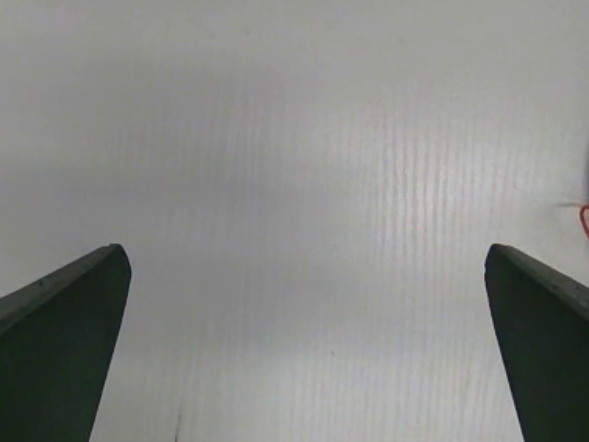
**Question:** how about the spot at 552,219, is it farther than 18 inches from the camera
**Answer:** no

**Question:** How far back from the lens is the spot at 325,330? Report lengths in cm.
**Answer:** 27.4 centimetres

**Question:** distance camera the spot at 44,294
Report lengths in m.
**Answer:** 0.112 metres

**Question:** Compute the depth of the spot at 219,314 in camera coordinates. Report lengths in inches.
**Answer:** 10.7 inches

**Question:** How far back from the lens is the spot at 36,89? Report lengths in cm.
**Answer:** 26.2 centimetres

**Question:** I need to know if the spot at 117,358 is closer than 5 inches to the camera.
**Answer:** no

